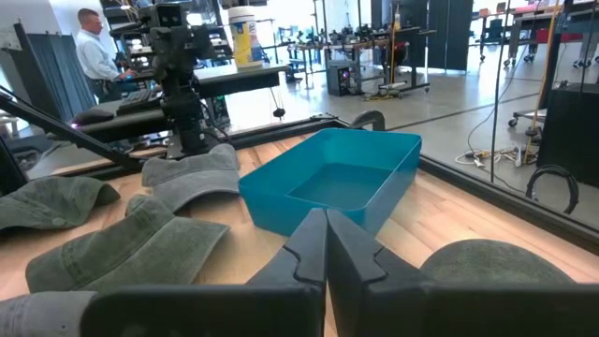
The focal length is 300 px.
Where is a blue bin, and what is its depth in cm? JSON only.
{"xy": [346, 172], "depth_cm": 55.1}
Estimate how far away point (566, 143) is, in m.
1.92
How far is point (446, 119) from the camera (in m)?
3.46
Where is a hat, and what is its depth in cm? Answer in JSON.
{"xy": [192, 177], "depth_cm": 50.4}
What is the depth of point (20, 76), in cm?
295.1
